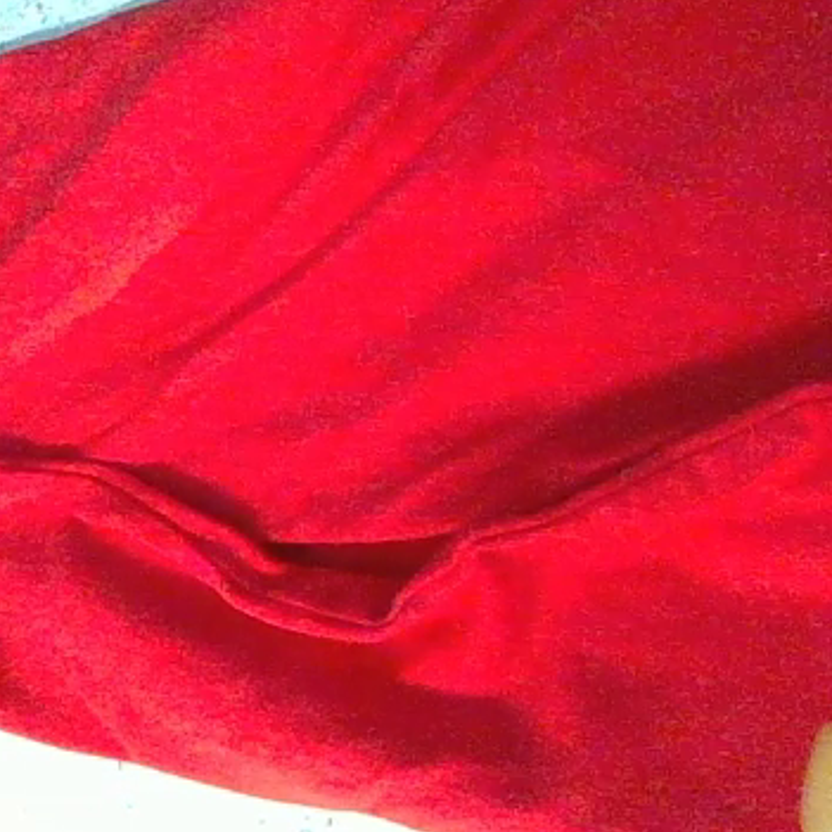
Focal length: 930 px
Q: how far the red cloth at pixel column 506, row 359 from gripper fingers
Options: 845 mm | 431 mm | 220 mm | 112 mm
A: 112 mm
